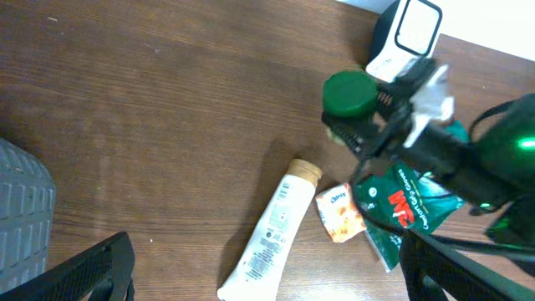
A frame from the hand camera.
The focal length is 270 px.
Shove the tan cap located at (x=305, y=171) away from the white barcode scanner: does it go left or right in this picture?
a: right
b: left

b

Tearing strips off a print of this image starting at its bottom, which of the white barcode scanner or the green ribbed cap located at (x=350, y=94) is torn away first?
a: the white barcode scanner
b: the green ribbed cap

b

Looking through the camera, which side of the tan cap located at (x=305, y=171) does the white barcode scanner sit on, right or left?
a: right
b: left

a

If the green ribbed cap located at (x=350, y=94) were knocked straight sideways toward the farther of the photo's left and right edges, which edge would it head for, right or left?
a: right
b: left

b

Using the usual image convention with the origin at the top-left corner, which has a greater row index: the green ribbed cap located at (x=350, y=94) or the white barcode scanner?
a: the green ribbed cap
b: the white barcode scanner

a

